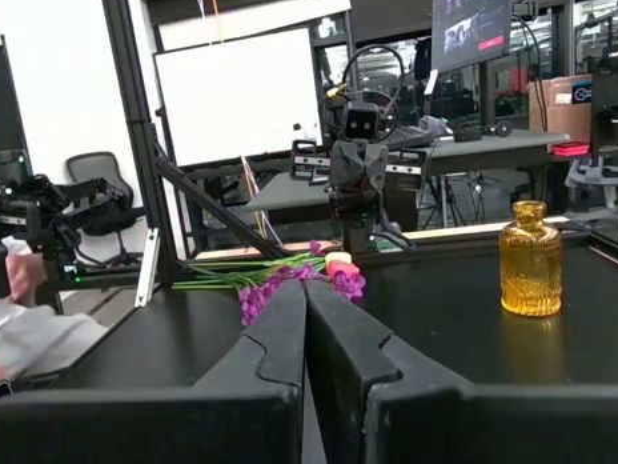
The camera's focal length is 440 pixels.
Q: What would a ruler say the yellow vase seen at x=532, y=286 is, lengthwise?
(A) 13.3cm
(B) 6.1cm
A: A
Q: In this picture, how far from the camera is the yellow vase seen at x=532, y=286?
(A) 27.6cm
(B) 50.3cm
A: B
